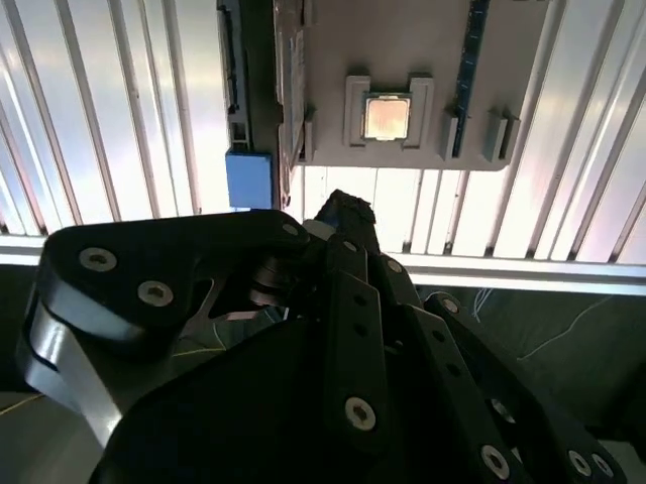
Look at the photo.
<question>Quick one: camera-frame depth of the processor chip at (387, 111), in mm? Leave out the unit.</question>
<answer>299</answer>
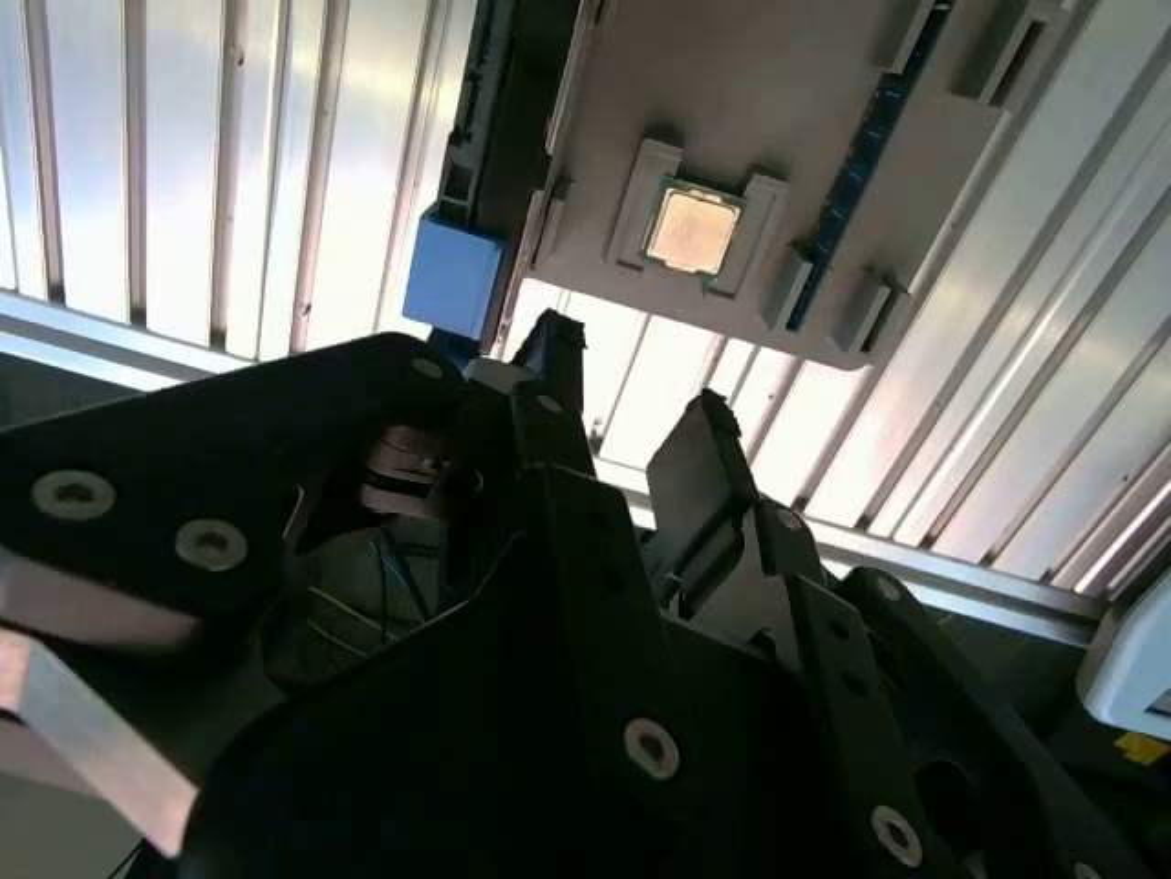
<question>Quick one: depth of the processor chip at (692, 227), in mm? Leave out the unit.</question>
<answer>305</answer>
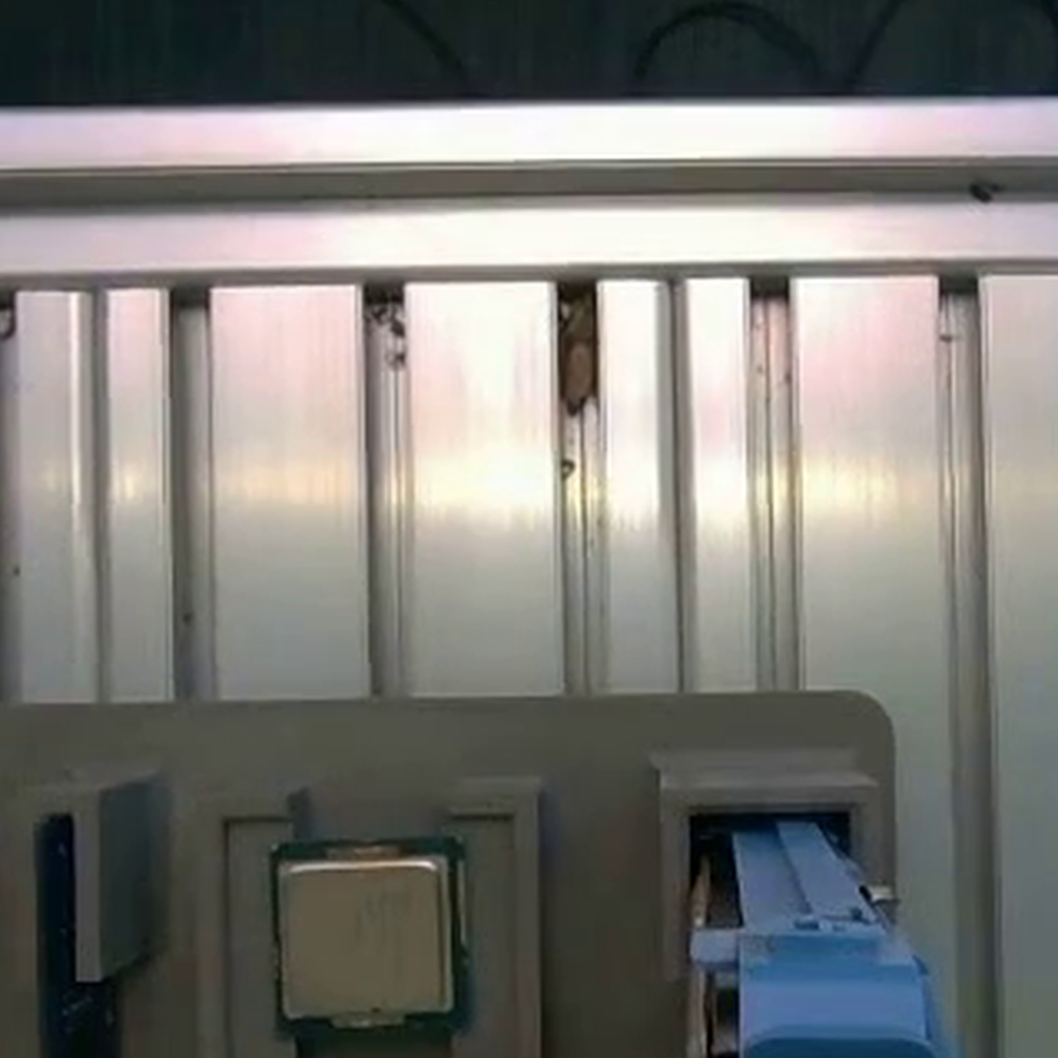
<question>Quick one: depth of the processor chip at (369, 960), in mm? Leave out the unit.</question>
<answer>247</answer>
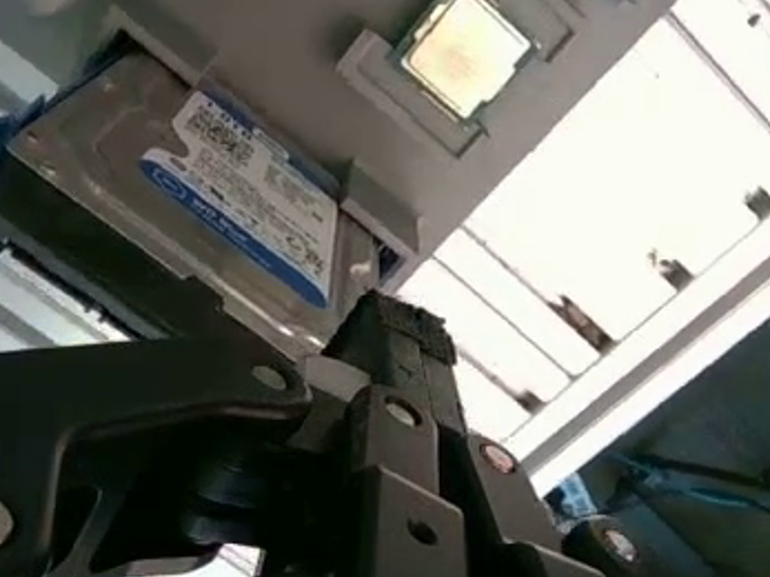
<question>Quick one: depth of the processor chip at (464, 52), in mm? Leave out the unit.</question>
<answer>290</answer>
